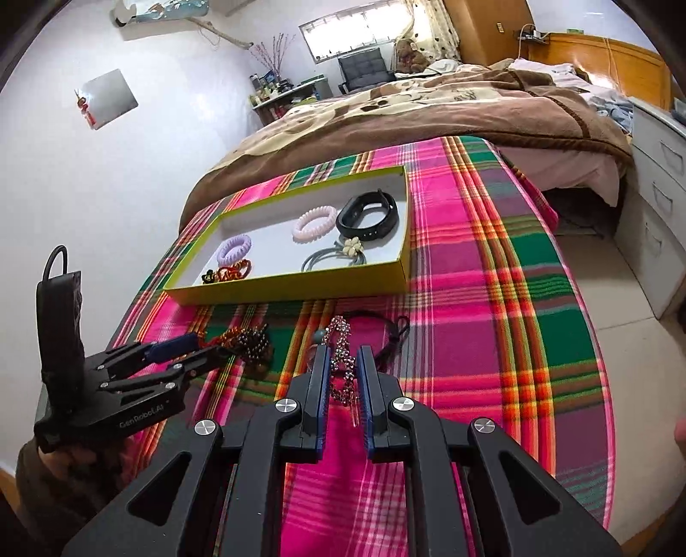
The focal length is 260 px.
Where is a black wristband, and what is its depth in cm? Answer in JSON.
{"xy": [346, 219], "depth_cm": 25.0}
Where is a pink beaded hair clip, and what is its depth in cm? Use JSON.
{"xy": [303, 232], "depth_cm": 27.2}
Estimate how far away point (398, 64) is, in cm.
184.3
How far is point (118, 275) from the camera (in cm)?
109.6
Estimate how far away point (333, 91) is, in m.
2.291
